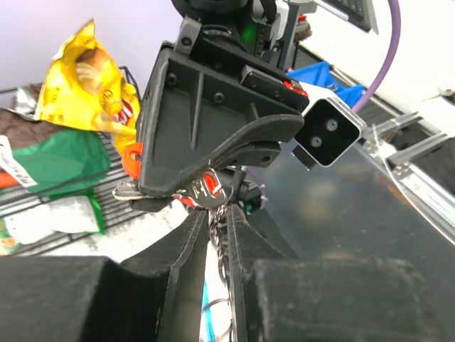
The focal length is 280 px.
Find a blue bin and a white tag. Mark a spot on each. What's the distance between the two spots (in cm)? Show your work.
Blue bin: pixel (316, 74), depth ≈ 88.6 cm
White tag: pixel (73, 216), depth ≈ 50.9 cm
Offset in the image plane ≈ 69.2 cm
Depth offset = 88.6 − 50.9 = 37.7 cm
Straight-line distance = √(offset in the image plane² + depth offset²) = √(69.2² + 37.7²) = 78.8 cm
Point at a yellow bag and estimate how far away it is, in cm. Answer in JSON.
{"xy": [81, 90], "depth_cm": 41.3}
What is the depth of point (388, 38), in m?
2.097
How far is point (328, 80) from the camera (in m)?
0.920
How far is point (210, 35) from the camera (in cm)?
20.0
